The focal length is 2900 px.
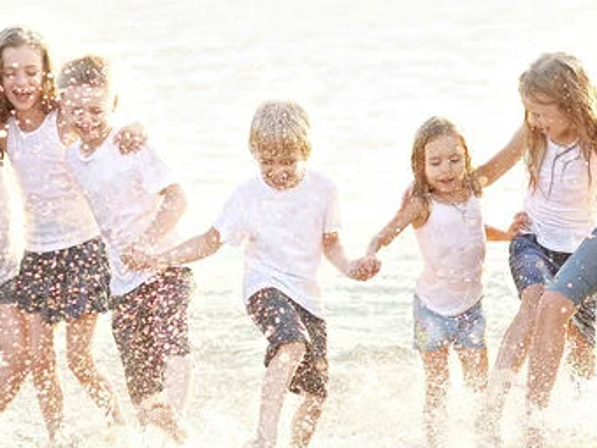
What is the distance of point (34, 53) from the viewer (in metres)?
11.6

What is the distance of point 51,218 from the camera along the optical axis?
38.6 feet

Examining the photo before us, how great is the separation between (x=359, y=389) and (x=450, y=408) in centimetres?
173

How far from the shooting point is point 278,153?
1095cm

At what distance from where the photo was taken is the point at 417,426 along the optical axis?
1238cm

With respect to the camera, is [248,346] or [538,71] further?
[248,346]

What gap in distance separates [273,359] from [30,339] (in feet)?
4.90

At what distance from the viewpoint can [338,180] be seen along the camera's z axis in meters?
22.2

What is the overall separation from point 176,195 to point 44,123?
2.32 ft

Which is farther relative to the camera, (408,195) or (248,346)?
(248,346)

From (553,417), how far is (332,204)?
1354 millimetres

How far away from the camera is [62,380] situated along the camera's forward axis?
46.6ft

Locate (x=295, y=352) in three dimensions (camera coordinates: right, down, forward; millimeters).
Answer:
(-10, 481, 10878)

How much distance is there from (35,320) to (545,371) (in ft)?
7.18

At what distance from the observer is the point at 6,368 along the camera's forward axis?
39.6 feet

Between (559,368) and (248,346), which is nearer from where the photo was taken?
(559,368)

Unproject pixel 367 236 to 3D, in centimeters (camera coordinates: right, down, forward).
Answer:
(45, 8, 1886)

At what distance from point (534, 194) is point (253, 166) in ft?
37.1

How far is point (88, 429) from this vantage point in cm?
1243

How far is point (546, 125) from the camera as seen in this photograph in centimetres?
1162

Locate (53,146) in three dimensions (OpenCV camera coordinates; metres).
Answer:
(-0.99, -0.31, 11.76)
